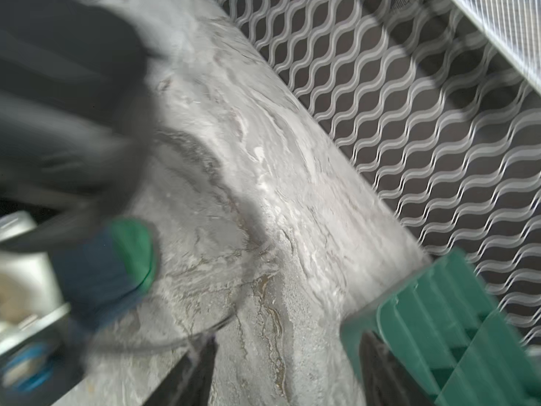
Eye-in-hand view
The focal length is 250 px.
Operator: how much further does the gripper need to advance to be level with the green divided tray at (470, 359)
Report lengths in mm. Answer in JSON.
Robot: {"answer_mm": 163}
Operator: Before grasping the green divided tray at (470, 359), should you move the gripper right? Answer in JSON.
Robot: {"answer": true}
